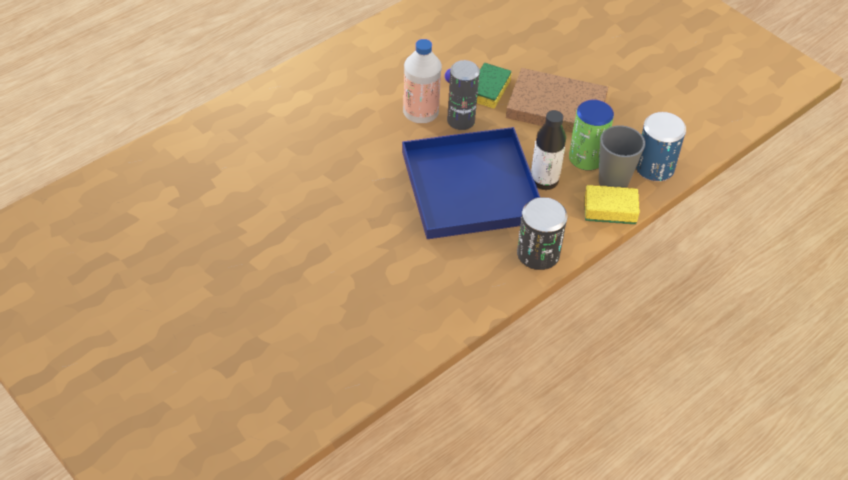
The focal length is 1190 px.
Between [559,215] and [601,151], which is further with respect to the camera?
[601,151]

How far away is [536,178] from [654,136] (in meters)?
0.219

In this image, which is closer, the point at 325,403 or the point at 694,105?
the point at 325,403

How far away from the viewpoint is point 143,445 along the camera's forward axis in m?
1.773

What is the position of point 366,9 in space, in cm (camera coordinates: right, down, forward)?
(-17.2, -69.0, 355.7)

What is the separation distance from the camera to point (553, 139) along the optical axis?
6.706ft

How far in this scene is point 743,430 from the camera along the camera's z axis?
265.1cm

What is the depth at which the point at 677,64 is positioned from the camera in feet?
7.767

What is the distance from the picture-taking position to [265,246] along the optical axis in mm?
2029

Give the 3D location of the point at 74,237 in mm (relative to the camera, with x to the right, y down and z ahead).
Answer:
(-597, -4, 2029)

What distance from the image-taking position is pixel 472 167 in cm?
216.1

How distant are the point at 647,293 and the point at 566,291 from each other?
19.8cm

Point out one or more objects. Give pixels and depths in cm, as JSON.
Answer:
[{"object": "can", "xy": [589, 133], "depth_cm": 209.5}, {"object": "cup", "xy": [619, 155], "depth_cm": 205.1}]

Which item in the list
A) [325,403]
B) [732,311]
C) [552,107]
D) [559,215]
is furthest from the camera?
[732,311]

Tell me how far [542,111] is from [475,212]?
0.887ft

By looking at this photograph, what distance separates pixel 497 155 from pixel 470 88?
0.135 m

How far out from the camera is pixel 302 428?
5.908 feet

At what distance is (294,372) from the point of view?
186.6cm
